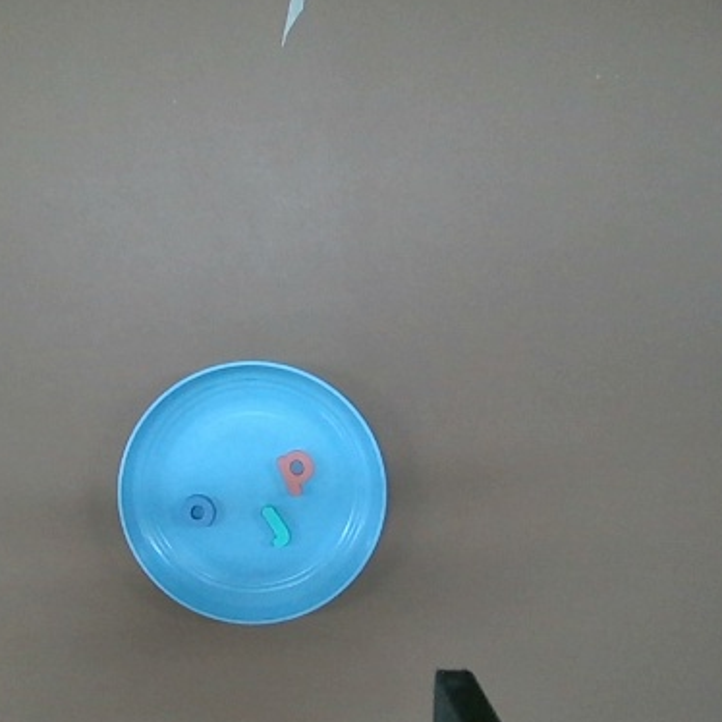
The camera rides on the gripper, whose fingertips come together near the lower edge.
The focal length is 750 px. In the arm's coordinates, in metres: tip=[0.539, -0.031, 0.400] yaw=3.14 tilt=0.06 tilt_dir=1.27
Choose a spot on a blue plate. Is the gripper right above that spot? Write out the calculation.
Blue plate: at (240, 425)
Going straight down, the gripper lands at: (258, 411)
Offset right in the image ≈ -0.014 m
Offset up in the image ≈ -0.010 m
Image right, in the arm's axes = (cos(yaw), sin(yaw)) = (cos(3.14), sin(3.14)) = (-1.000, 0.002)
Image up, in the arm's axes = (-sin(yaw), cos(yaw)) = (-0.002, -1.000)
Move = offset right × image right + offset up × image up = -0.014 × (-1.000, 0.002) + (-0.010) × (-0.002, -1.000) = (0.014, 0.010) m
Goal = tip + move = (0.539, -0.031) + (0.014, 0.010) = (0.553, -0.021) m
Distance to move = √(0.014² + 0.010²) = 0.017 m
Lined up (within 0.02 m)? 0.017 < 0.02, so yes
